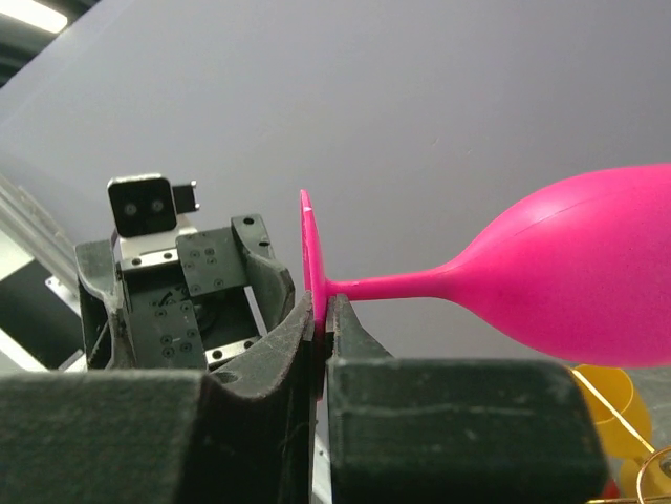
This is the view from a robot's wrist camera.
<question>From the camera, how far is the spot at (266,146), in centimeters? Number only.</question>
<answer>61.6</answer>
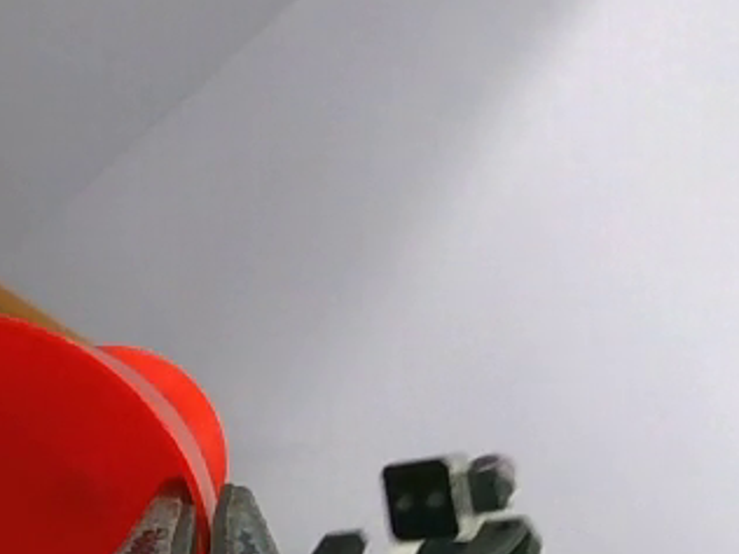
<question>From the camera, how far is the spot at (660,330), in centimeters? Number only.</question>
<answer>86.6</answer>
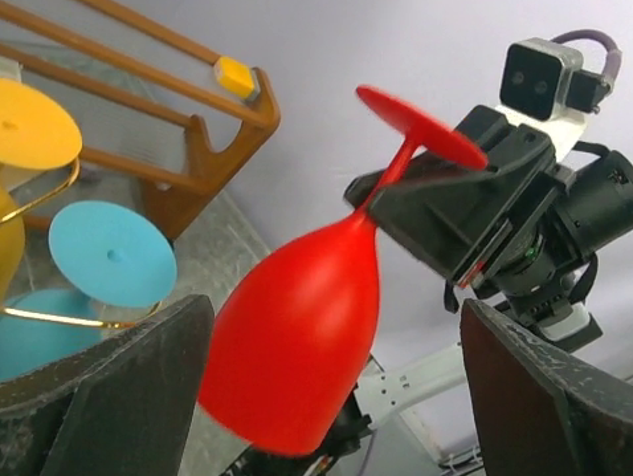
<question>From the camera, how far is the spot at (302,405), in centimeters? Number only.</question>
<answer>23.8</answer>
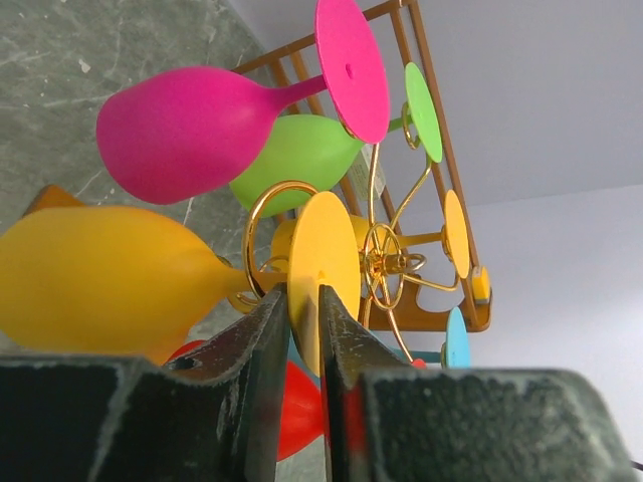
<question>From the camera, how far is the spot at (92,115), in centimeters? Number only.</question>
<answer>42.2</answer>
